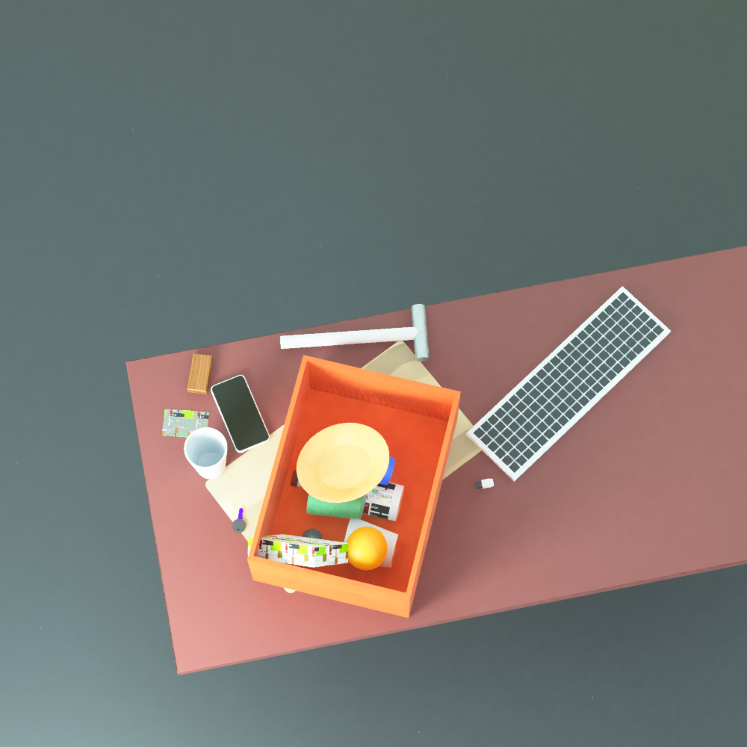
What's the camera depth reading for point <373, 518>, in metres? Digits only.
3.62
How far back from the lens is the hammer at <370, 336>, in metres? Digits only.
3.71
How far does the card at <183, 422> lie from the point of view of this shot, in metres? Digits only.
3.69
